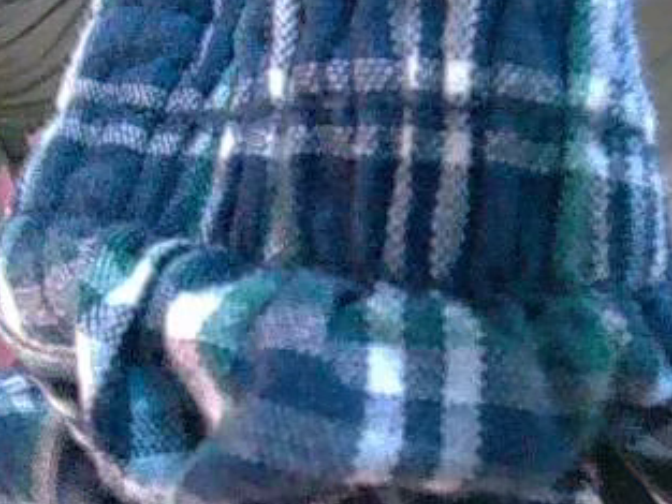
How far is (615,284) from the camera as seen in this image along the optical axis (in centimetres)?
6.3

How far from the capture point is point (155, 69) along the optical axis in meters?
0.075

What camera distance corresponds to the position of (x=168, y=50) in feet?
0.248

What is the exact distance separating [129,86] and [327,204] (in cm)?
2.4

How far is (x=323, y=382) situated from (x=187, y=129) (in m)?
0.027

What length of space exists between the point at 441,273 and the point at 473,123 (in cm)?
1.0

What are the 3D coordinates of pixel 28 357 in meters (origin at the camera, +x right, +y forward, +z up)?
(-0.026, 0.074, -0.009)

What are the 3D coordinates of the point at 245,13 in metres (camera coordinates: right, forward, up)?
(-0.007, 0.070, 0.019)

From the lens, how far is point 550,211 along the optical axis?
6.1 cm

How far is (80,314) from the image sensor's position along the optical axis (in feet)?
0.218

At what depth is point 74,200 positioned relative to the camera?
7.2cm

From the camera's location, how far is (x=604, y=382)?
0.059m

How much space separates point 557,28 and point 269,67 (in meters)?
0.021

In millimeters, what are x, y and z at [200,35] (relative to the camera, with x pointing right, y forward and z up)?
(-12, 77, 19)

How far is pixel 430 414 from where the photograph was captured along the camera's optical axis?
0.055 m

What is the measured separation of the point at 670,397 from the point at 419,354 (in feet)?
0.066

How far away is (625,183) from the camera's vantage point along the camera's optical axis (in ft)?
0.209
